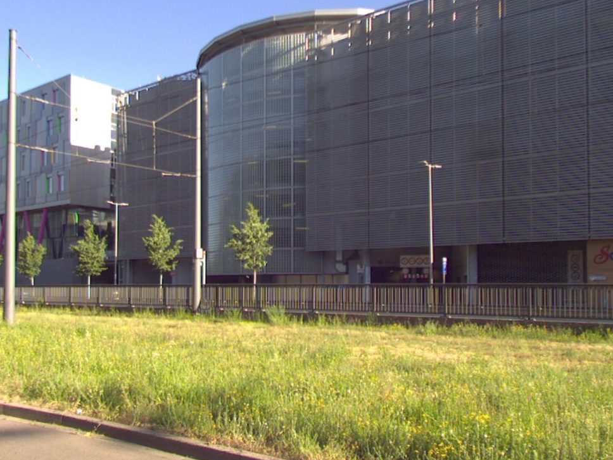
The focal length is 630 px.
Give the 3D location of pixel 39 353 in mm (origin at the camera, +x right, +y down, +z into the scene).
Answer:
(-5082, 2278, 11495)

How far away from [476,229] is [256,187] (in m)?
20.6

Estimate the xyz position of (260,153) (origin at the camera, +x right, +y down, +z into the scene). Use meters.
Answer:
(-4.34, -6.85, 58.23)

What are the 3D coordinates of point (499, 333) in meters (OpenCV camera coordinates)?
(5.17, 2.75, 17.62)

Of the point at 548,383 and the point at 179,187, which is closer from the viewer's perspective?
the point at 548,383

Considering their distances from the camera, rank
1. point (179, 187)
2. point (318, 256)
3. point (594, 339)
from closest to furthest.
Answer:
point (594, 339), point (318, 256), point (179, 187)

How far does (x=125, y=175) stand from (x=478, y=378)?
6648 centimetres

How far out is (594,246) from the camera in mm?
42742

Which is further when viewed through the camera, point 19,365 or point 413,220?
point 413,220

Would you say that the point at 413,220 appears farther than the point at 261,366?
Yes

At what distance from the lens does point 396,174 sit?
50703mm

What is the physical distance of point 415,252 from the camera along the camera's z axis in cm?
5837

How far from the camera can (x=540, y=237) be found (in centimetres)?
4425

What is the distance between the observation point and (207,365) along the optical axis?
369 inches

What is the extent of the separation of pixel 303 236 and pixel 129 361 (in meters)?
45.9

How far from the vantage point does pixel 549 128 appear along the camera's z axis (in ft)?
146

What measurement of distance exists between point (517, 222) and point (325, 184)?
16.3 metres

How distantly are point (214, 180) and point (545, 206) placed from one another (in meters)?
30.9

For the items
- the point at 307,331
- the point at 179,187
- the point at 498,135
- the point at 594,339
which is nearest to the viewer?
the point at 594,339

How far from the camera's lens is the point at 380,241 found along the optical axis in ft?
168

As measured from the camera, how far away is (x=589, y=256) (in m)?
42.9

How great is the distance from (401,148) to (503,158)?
8.68 metres

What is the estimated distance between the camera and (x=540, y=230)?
145ft
